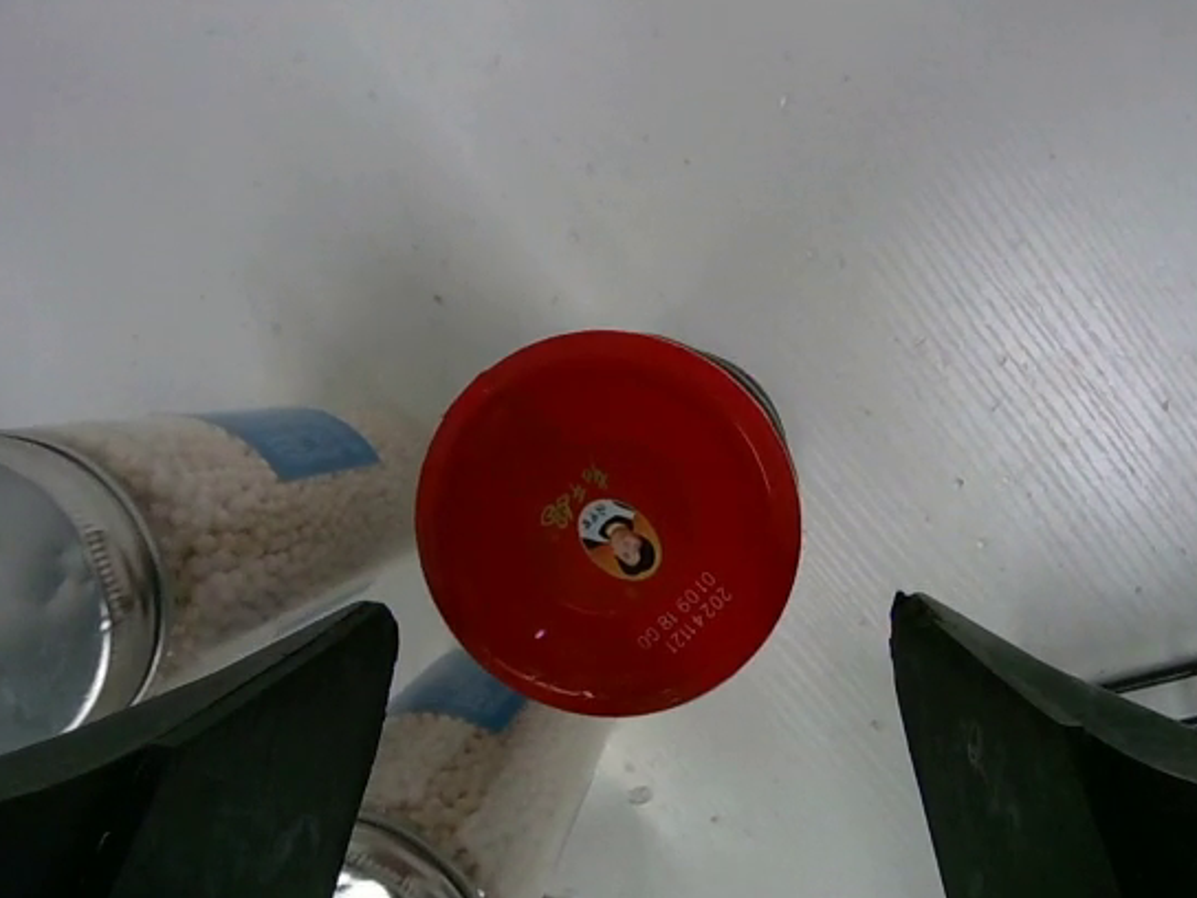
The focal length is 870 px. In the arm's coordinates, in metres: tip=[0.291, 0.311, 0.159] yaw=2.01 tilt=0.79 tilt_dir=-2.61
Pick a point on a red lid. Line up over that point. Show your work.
Red lid: at (610, 529)
Where the gripper would land: (640, 616)
Error right in the image ≈ -0.004 m
Error up in the image ≈ 0.015 m
Image right, in the arm's axes = (cos(yaw), sin(yaw)) = (cos(2.01), sin(2.01)) = (-0.425, 0.905)
Image up, in the arm's axes = (-sin(yaw), cos(yaw)) = (-0.905, -0.425)
Move = error right · image right + error up · image up = -0.004 · (-0.425, 0.905) + 0.015 · (-0.905, -0.425) = (-0.012, -0.010) m
Target = tip + move = (0.291, 0.311) + (-0.012, -0.010) = (0.279, 0.301) m
Length of the move = √((-0.012)² + (-0.010)²) = 0.016 m
Already lined up (within 0.02 m)? 0.016 < 0.02, so yes
